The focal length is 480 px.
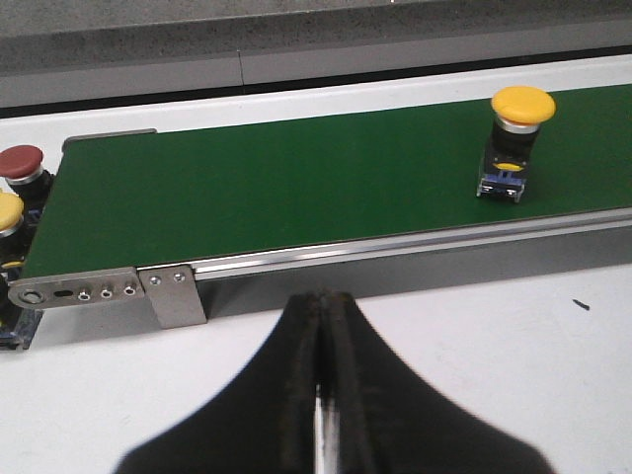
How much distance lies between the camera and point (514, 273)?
39.7 cm

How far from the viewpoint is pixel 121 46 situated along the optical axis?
0.524 meters

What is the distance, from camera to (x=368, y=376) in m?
0.078

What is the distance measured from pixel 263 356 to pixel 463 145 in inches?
13.68

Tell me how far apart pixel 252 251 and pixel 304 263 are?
3.8cm

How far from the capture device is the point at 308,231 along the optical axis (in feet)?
1.106

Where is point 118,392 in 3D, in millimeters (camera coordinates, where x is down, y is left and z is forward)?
(120, 134, 331)

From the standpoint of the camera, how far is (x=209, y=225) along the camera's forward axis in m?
0.344

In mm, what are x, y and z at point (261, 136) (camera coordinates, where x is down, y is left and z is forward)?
(-67, 48, 415)

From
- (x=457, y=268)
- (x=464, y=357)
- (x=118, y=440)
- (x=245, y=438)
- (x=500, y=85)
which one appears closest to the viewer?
(x=245, y=438)

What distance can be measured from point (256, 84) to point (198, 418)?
561mm

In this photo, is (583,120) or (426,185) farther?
(583,120)

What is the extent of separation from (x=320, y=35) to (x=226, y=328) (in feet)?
1.149

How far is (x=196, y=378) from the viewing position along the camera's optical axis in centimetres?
33.7

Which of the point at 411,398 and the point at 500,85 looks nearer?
the point at 411,398

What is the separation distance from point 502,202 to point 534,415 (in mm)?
143

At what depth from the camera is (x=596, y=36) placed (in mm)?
605

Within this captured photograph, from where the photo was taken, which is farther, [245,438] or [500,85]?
[500,85]

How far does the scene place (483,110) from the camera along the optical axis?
0.432 metres

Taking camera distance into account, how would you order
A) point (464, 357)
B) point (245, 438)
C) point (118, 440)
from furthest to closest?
point (464, 357) > point (118, 440) > point (245, 438)

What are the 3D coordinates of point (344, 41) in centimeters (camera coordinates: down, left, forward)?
(-20.0, -3.2, 56.3)

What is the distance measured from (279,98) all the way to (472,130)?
0.837 ft

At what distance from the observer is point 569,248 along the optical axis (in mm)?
414
